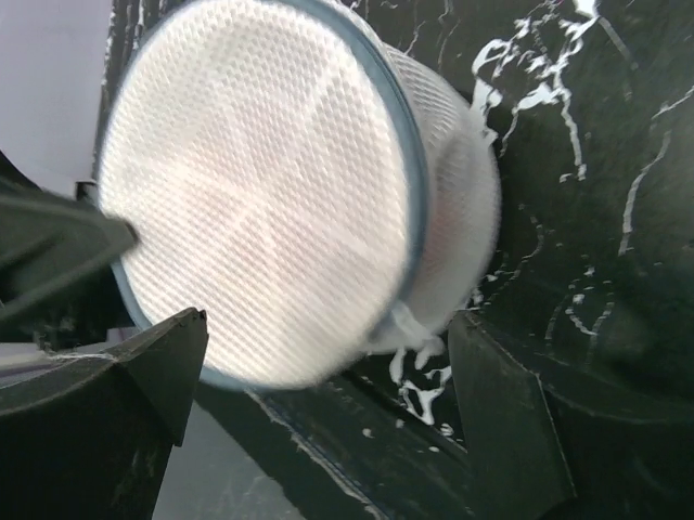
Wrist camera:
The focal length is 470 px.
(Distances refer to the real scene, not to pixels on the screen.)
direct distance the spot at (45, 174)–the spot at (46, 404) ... 27 inches
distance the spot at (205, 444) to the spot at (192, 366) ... 14 inches
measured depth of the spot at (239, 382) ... 8 inches
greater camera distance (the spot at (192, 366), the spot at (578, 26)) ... the spot at (578, 26)
